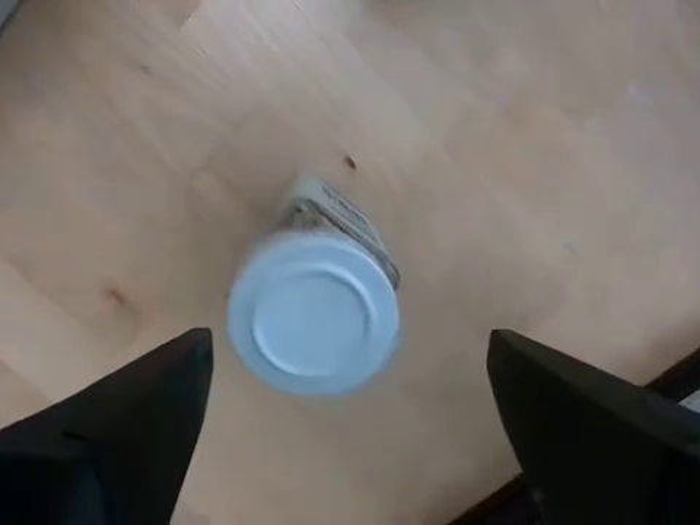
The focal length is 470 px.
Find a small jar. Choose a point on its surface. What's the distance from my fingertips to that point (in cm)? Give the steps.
Where the fingertips would meet: pixel (351, 345), depth ≈ 10.9 cm
Small jar: pixel (314, 314), depth ≈ 11.9 cm
Ahead = object depth − fingertip depth = 11.9 − 10.9 = 1.0 cm
Right of the fingertips ≈ -0.8 cm
Down from the fingertips ≈ -0.6 cm
Straight-line distance = √(ahead² + right² + down²) = √(1.0² + (-0.8)² + (-0.6)²) = 1.4 cm
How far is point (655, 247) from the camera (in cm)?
22.1
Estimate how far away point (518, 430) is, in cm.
9.3
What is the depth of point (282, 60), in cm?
20.0
